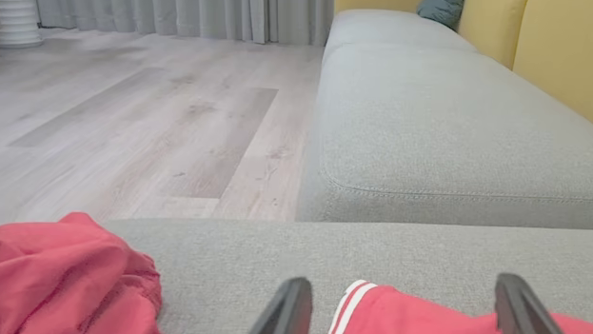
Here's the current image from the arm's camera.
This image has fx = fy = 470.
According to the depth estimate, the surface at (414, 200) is 0.58 m from the camera.
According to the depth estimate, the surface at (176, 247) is 0.40 m from the camera.
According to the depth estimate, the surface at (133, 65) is 2.87 m from the camera.
